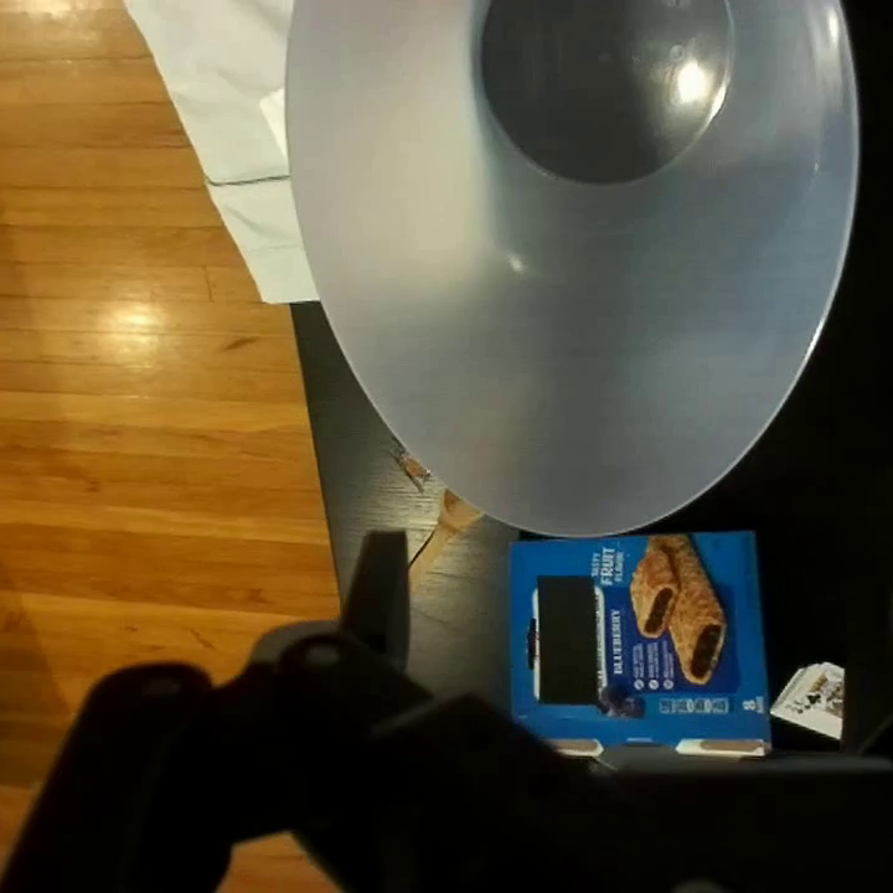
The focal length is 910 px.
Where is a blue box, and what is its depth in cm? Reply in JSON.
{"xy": [630, 603], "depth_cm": 72.1}
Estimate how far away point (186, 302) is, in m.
1.56
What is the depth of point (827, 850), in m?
0.09
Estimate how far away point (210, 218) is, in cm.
147.4
